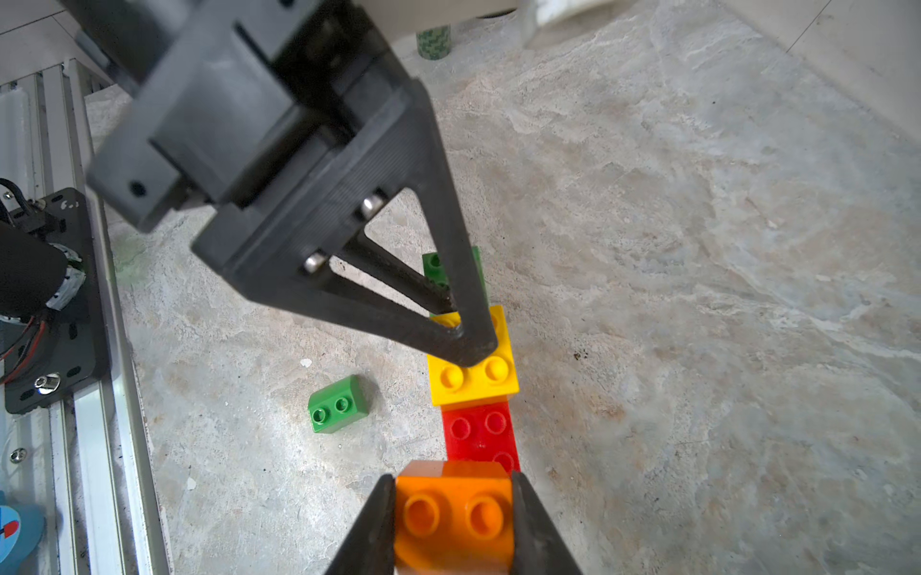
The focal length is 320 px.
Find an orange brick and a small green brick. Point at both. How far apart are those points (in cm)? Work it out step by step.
Orange brick: at (455, 535), depth ≈ 7.8 cm
Small green brick: at (337, 406), depth ≈ 22.2 cm
Gap in the image plane ≈ 7.8 cm
Depth gap = 22.2 - 7.8 = 14.4 cm
Straight-line distance = √(gap in the image plane² + depth gap²) = √(7.8² + 14.4²) = 16.4 cm
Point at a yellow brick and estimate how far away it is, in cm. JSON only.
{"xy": [458, 384], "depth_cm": 11.8}
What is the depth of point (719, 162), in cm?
31.5
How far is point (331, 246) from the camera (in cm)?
8.6
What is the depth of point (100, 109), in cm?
37.5
